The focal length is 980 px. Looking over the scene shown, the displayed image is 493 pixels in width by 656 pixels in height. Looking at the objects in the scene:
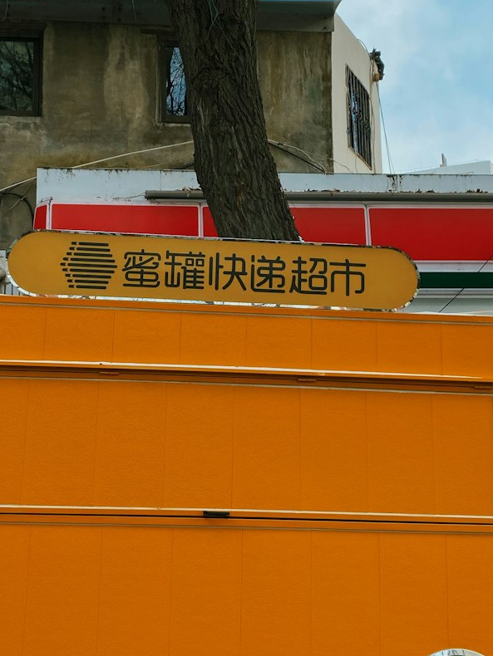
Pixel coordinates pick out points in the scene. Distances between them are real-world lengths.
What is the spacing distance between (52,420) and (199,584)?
1300 millimetres

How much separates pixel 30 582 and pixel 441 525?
2493 mm

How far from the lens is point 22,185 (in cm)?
1131

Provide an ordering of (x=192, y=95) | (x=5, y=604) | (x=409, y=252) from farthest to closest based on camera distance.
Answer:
1. (x=409, y=252)
2. (x=192, y=95)
3. (x=5, y=604)

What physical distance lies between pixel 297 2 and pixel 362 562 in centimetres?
770

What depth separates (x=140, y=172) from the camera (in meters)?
11.1

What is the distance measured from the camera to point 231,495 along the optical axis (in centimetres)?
596

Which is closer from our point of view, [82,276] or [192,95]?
[82,276]

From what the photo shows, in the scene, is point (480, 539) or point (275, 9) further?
point (275, 9)

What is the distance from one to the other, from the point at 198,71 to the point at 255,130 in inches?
26.6

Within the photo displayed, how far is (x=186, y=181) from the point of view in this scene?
11.2 metres

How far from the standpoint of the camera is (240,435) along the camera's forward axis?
19.7 ft

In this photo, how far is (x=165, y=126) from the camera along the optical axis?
11.7 m

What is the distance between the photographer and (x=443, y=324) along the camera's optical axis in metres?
6.28

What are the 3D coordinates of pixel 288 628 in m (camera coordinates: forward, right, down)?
(5.95, 0.25, 1.78)

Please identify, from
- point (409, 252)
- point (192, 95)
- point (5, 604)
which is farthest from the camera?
point (409, 252)

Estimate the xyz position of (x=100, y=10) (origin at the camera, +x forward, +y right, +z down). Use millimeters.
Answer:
(11467, -1746, -3795)

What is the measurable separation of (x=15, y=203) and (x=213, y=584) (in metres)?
6.67

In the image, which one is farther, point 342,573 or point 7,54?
point 7,54

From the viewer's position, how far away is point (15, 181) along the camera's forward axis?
11353mm

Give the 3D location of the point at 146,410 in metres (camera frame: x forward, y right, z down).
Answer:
(5.94, -0.60, 0.50)

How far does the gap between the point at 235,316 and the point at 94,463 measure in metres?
1.23

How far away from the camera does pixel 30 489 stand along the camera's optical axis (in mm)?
5798
